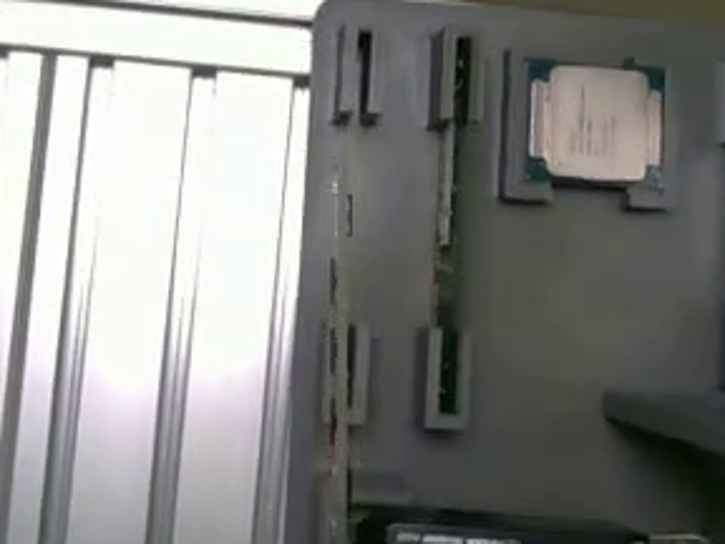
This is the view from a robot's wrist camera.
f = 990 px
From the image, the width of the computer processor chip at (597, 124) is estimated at 5.1 centimeters.
